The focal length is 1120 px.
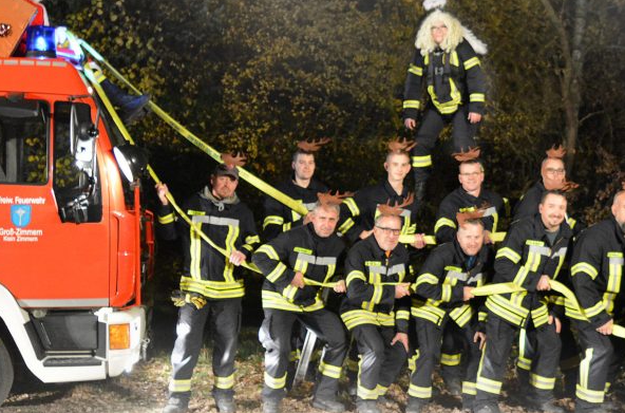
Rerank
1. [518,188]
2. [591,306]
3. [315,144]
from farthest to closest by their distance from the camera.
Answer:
[518,188], [315,144], [591,306]

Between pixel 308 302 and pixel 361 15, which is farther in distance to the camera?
pixel 361 15

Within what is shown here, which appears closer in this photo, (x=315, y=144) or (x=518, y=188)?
(x=315, y=144)

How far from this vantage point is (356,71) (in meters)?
16.6

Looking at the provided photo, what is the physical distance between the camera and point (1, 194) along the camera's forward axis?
756cm

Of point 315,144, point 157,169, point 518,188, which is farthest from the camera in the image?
point 518,188

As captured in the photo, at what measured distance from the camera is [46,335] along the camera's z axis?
7.72 meters

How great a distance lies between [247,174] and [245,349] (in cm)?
256

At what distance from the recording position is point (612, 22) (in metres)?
20.6

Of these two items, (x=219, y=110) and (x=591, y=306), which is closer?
(x=591, y=306)

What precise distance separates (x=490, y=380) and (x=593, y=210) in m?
9.48

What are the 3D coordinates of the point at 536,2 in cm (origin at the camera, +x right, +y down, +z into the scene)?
(384, -349, 1888)

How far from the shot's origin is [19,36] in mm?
8065

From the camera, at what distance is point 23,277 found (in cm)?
762

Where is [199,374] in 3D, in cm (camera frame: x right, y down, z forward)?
(-96, 142, 957)

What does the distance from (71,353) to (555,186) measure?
3.75 meters

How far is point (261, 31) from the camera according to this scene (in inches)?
664

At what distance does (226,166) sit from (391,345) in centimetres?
180

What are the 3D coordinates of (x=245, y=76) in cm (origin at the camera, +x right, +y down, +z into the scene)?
(-96, -186, 1606)

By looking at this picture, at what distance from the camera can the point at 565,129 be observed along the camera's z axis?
1953 centimetres

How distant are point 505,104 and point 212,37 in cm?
490

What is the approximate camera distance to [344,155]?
16211 mm

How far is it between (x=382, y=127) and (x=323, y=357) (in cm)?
864
